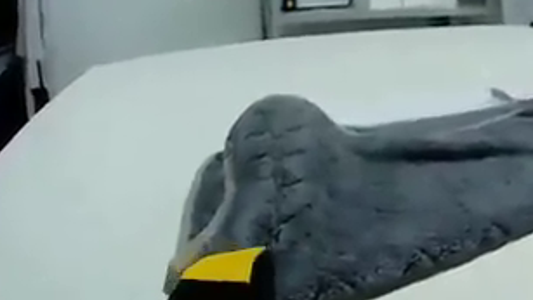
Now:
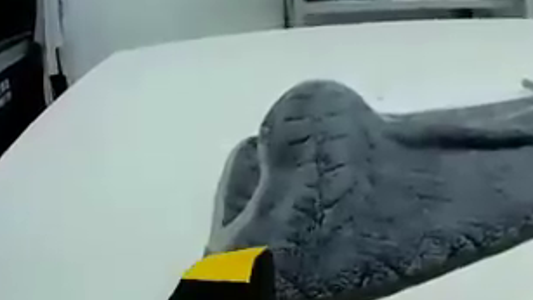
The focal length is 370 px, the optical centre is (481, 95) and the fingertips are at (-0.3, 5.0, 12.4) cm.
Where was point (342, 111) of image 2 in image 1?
[302, 126]
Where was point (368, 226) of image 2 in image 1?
[326, 241]
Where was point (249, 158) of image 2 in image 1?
[215, 173]
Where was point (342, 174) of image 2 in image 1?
[300, 189]
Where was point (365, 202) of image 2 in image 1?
[323, 216]
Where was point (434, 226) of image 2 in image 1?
[391, 240]
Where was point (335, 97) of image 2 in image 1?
[296, 112]
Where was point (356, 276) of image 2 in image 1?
[312, 291]
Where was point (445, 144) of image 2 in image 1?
[407, 157]
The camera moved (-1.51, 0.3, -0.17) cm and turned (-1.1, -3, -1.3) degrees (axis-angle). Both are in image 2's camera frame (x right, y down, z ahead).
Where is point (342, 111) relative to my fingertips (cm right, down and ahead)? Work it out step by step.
Match in image 1: (302, 126)
Lens distortion: too large to triangulate
Depth ~ 22.5 cm
Right of the camera ~ -8.9 cm
Down from the camera ~ 1.1 cm
Offset = (right, down, depth) - fingertips = (-8.9, 1.1, 22.5) - (-0.3, 5.0, 12.4) = (-8.6, -3.9, 10.1) cm
Would closing now pinch that exact spot? no
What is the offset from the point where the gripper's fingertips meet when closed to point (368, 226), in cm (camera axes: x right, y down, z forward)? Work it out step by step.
Match in image 1: (326, 241)
Lens distortion: too large to triangulate
Depth ~ 18.0 cm
Right of the camera ~ -5.9 cm
Down from the camera ~ 6.9 cm
Offset = (right, down, depth) - fingertips = (-5.9, 6.9, 18.0) - (-0.3, 5.0, 12.4) = (-5.6, 1.9, 5.6) cm
Would closing now pinch that exact spot? no
